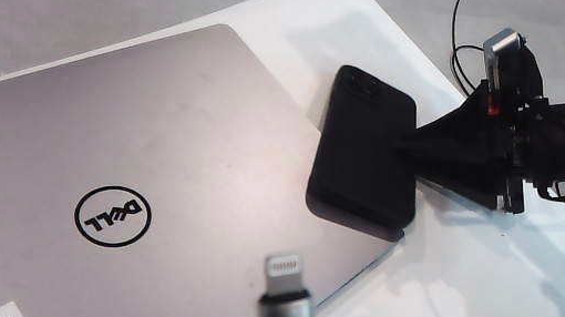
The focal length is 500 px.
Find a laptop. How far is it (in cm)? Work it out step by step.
Pixel: (146, 166)
Endpoints: (15, 302), (284, 91)
Size in the image = sqrt((284 - 15)**2 + (302 - 91)**2) = 342 px
Actual size ~ 22.8 cm
Distance = focal length * actual size / size in the image = 500 * 22.8 / 342 = 33.3 cm
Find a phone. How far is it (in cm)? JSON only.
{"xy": [360, 185], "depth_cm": 36.3}
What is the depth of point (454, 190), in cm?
40.4
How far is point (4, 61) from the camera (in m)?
1.10
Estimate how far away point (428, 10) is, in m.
1.88
